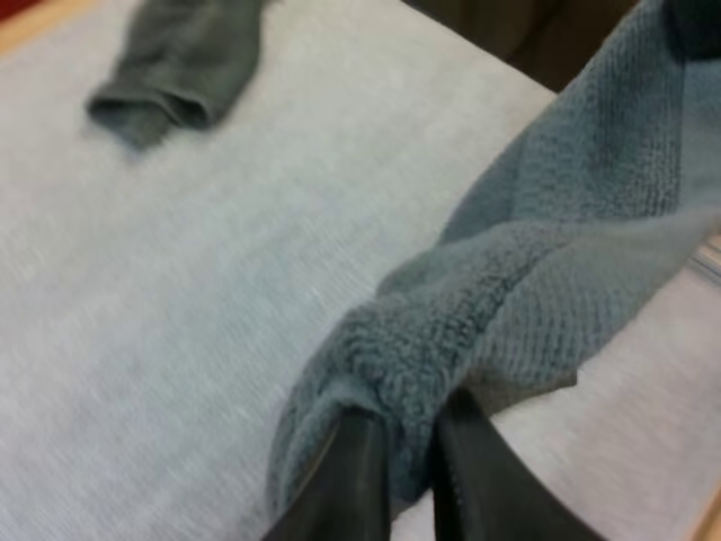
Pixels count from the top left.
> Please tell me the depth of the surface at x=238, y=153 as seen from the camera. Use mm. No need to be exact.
603 millimetres
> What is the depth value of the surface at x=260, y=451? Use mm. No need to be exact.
449 millimetres
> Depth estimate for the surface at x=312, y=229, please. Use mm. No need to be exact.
562 millimetres
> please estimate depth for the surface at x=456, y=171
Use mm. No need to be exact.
616 millimetres
